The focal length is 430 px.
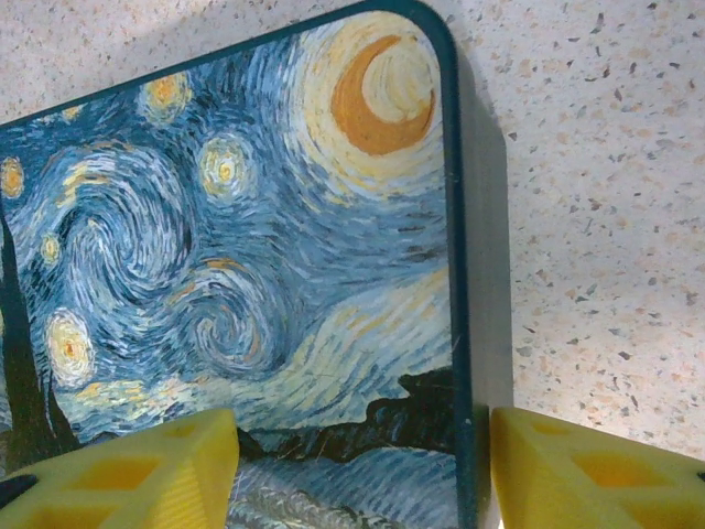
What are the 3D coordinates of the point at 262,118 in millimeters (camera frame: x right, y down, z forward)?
(-18, -30, 85)

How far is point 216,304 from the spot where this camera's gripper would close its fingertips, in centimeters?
4.1

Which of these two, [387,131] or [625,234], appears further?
[625,234]

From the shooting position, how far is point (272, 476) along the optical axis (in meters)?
0.091

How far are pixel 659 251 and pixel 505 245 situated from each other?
0.137 feet

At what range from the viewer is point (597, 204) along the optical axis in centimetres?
12.6

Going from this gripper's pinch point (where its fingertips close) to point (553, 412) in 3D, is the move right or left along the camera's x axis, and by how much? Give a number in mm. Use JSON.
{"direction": "right", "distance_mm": 61}

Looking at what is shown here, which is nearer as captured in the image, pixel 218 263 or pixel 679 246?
pixel 218 263

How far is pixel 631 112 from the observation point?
12.0cm

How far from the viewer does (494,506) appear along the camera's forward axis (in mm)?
86

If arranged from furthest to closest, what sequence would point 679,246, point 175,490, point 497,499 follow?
1. point 679,246
2. point 497,499
3. point 175,490

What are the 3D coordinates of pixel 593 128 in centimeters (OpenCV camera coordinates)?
(7.0, -4.1, 12.5)

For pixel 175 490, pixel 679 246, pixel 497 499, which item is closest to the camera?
pixel 175 490

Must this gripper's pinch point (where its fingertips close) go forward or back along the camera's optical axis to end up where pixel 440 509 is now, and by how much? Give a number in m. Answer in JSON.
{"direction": "back", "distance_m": 0.018}

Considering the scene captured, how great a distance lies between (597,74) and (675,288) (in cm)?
6.5

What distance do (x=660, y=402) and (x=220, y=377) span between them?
0.121 metres

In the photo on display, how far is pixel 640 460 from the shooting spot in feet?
0.221

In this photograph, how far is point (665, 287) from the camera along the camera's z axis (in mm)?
119

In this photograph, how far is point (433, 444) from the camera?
7.5 centimetres

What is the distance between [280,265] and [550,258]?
8.8 centimetres

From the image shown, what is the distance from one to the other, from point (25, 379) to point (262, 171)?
0.359 feet

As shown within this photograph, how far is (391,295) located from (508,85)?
95 mm

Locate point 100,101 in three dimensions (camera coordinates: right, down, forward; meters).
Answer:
(-0.063, -0.042, 0.107)

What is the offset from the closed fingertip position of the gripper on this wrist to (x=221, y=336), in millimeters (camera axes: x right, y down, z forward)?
(-30, -20, 1)

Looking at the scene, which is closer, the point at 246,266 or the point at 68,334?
the point at 246,266

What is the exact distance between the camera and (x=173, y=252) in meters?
0.099

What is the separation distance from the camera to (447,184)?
0.071 metres
